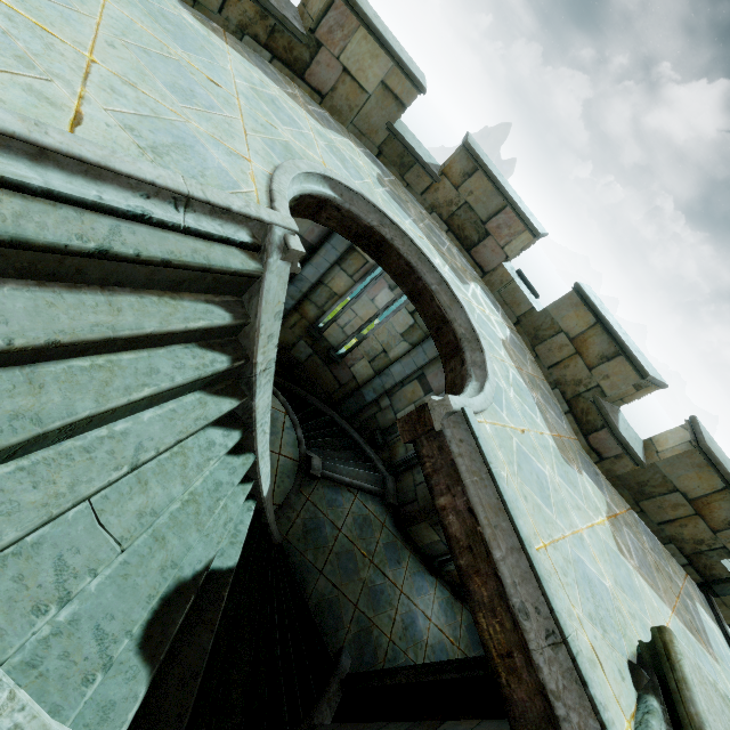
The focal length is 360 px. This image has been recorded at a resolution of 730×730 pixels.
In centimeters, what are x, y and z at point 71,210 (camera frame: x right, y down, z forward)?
(-159, -83, 197)

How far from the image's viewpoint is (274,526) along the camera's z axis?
478cm

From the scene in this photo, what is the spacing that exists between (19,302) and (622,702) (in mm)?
4803

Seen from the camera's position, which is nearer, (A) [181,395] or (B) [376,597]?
(A) [181,395]

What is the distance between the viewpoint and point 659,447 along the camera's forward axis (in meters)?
5.94

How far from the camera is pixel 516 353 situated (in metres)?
6.62

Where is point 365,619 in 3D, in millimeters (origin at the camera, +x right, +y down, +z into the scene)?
(10, 4687, 6711)

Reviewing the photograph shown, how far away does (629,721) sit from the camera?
2719mm

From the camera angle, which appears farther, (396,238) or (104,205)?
(396,238)

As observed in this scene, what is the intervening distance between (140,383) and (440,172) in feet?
24.0

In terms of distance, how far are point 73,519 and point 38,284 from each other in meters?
1.36

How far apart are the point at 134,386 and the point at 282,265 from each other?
143 centimetres

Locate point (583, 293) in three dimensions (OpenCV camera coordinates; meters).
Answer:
(4.15, -1.35, 6.93)

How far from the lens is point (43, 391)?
1917 millimetres

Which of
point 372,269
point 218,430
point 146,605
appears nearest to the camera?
point 146,605

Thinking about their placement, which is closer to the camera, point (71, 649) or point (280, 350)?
point (71, 649)

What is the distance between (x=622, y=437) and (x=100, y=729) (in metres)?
6.83

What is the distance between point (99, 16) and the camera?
2.95 meters

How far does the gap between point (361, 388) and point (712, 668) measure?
7879mm

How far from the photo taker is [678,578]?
5.90 m

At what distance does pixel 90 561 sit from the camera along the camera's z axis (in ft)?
6.94

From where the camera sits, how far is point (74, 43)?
8.27 ft

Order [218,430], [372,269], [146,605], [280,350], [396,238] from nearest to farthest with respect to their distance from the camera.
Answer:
[146,605] → [218,430] → [396,238] → [372,269] → [280,350]
